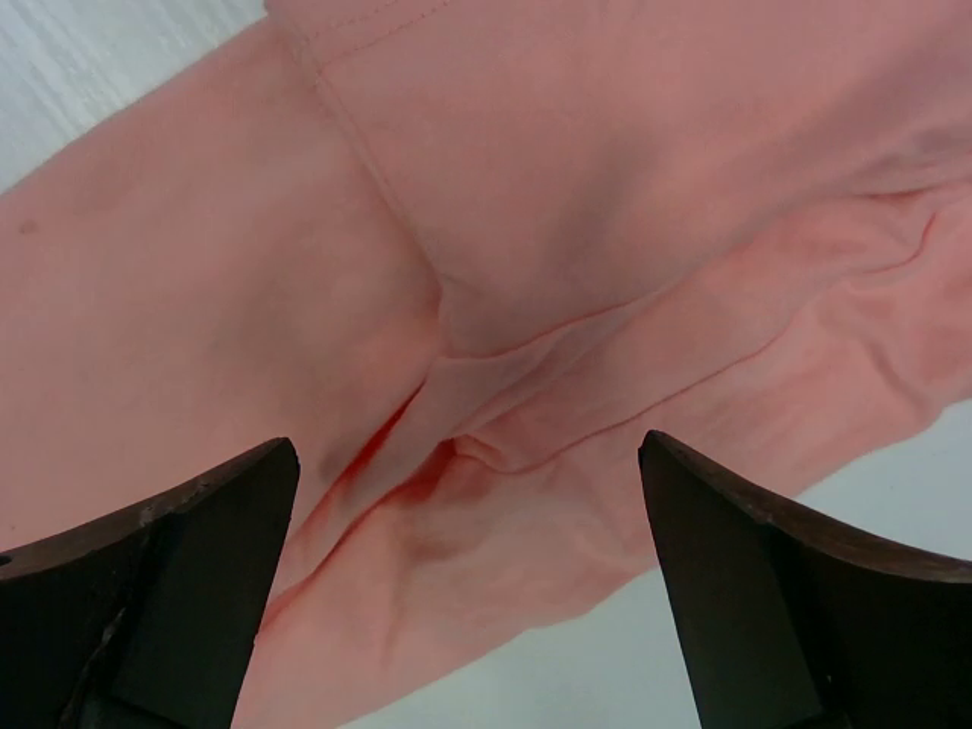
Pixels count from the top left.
Distance from the claw tips to the cloth at (460, 243) is estimated at 5.2 centimetres.
